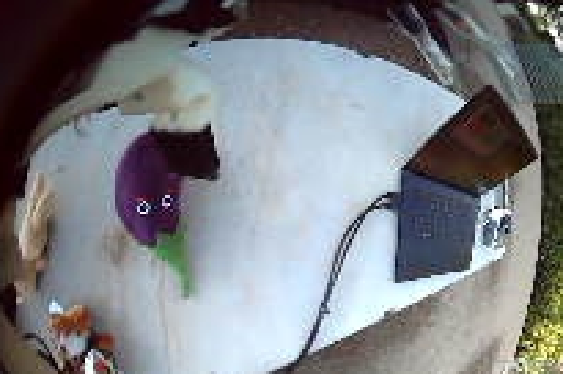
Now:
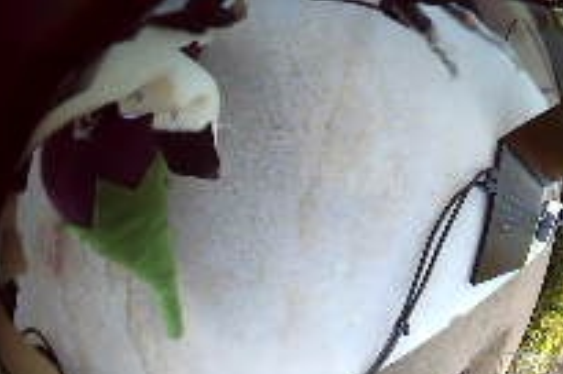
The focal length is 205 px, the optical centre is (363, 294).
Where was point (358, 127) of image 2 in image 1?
[279, 188]
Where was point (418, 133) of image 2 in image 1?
[321, 182]
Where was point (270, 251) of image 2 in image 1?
[235, 258]
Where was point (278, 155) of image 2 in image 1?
[237, 210]
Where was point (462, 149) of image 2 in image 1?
[364, 178]
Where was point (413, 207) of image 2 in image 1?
[322, 229]
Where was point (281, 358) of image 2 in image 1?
[242, 323]
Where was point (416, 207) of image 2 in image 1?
[325, 229]
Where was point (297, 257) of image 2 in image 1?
[249, 261]
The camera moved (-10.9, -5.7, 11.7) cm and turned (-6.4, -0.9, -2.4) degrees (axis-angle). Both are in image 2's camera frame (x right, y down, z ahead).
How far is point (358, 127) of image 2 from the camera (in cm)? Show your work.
Match in image 1: (279, 188)
Lens distortion: too large to triangulate
Depth ≈ 13.6 cm
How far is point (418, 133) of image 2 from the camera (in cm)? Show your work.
Match in image 1: (321, 182)
Lens distortion: too large to triangulate
Depth ≈ 16.6 cm
